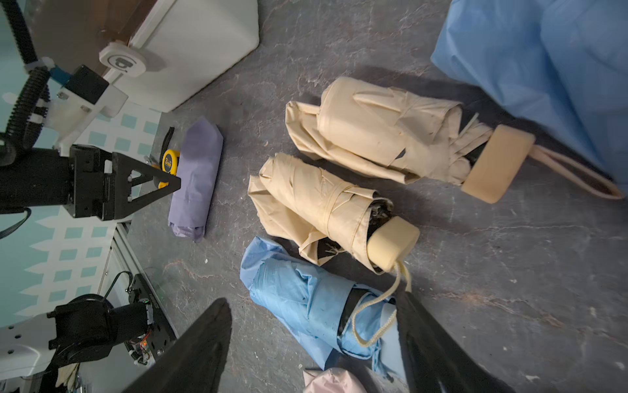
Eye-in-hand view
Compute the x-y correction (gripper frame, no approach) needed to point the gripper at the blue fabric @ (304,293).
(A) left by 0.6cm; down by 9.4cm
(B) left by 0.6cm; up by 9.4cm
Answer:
A
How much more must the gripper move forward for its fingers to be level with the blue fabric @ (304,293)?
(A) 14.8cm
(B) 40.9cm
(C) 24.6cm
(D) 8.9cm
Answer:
D
